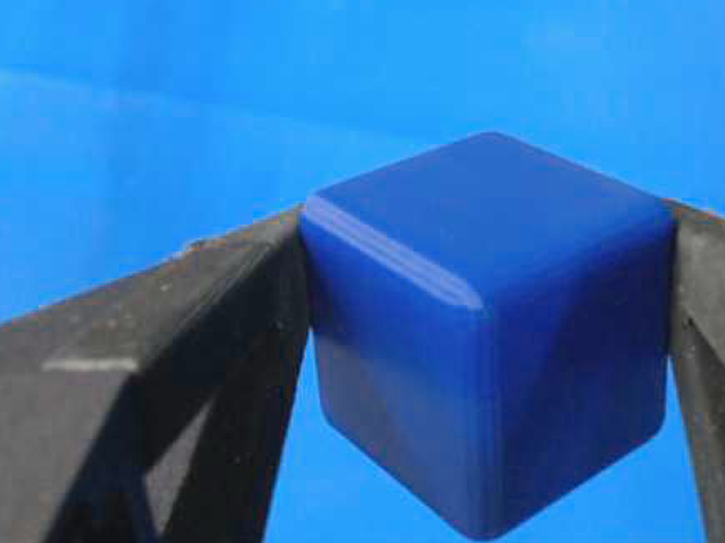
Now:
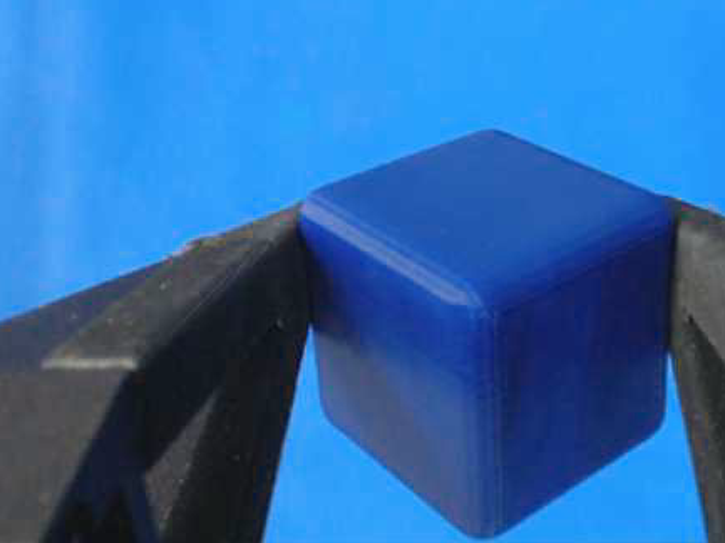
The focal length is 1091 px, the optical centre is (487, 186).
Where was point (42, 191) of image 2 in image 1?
hidden
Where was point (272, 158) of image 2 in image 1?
hidden
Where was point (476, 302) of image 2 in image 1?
moved
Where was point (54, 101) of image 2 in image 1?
hidden
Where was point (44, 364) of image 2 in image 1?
on the gripper
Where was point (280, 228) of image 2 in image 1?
on the gripper
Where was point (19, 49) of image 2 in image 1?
hidden
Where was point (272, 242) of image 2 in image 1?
on the gripper
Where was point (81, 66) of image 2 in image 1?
hidden
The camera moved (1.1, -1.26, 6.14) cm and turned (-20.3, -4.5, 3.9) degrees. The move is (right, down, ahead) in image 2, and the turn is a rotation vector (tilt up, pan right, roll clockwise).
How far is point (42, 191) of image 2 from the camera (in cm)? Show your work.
Same point in image 1: hidden, so can't triangulate
Depth by eye ≈ 37.8 cm
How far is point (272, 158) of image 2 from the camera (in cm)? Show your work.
Same point in image 1: hidden, so can't triangulate
Depth by eye ≈ 39.1 cm
